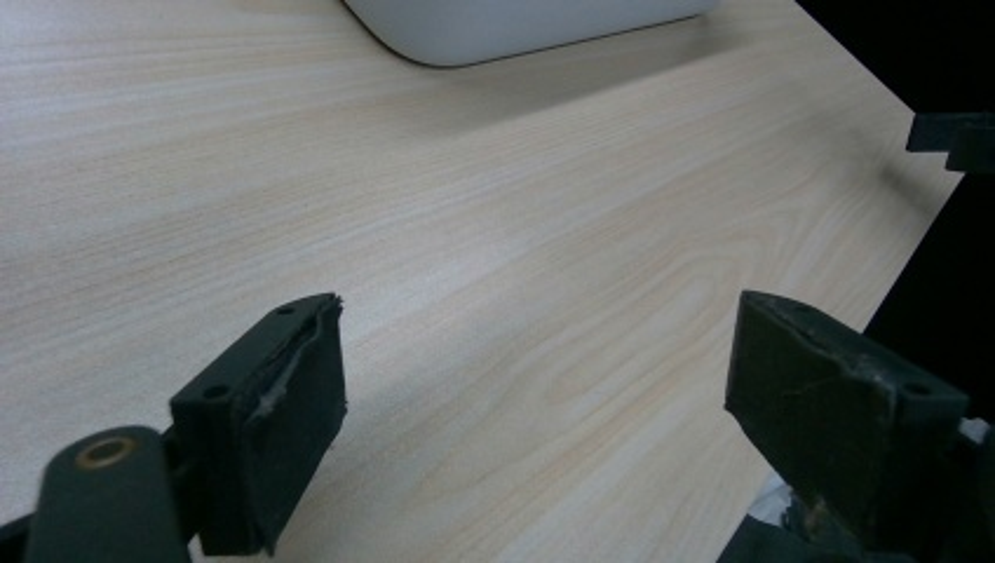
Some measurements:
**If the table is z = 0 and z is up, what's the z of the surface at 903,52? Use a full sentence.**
Relative to the table, the height of the surface at 903,52 is 22 mm.

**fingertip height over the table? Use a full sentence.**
To bring its tips level with the table, the hand must descend 42 mm.

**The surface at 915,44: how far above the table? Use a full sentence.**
Relative to the table, the height of the surface at 915,44 is 31 mm.

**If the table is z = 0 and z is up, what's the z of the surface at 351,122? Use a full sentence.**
Measured up from the table, the surface at 351,122 is at 0 mm.

